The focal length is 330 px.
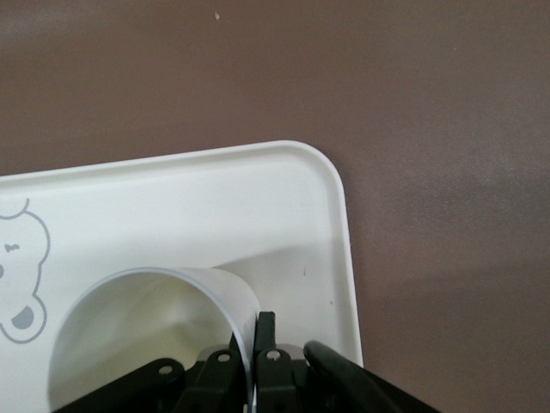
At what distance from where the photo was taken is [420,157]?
0.19 meters

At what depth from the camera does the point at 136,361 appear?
171mm

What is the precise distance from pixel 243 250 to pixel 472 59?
0.576 ft

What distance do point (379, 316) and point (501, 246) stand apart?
79mm

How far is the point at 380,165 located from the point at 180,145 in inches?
4.83

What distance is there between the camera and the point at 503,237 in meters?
0.19

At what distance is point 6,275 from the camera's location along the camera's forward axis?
211 mm

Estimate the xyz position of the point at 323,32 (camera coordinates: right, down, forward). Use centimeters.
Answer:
(2.9, -10.8, 20.3)

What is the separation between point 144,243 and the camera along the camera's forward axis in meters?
0.20

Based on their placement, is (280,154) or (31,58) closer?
(280,154)

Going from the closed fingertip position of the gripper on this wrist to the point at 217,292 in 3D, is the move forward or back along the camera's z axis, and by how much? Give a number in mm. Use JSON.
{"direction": "back", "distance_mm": 29}

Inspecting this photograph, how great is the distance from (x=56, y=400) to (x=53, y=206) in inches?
4.83

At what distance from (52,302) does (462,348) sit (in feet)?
0.81

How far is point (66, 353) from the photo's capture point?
13.8 centimetres

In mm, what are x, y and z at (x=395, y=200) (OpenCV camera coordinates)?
(69, -5, 194)

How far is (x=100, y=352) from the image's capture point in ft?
0.50

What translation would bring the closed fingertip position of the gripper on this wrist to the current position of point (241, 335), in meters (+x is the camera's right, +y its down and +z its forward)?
(-0.002, -0.013, -0.041)

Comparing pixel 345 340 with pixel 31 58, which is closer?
pixel 345 340

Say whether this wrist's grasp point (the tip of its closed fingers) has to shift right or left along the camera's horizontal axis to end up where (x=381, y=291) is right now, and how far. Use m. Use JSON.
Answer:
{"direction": "right", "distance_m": 0.071}

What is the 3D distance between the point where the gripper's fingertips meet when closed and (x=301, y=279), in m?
0.04

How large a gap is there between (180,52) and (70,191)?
0.371 ft

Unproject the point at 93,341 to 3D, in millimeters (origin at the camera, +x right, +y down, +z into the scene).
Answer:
(-84, 61, 150)

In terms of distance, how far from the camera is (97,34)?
0.22m

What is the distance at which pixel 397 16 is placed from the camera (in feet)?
0.66

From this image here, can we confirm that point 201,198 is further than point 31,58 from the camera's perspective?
No
